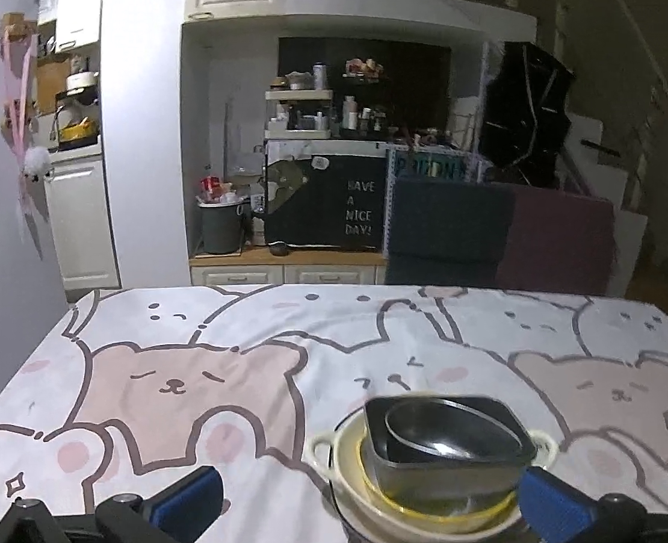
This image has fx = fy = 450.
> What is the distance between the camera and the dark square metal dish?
about 30.4cm
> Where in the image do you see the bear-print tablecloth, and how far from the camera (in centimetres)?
(x=203, y=383), 55.4cm
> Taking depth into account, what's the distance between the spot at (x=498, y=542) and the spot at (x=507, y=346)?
about 37.1cm
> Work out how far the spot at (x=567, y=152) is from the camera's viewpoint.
about 215.5cm
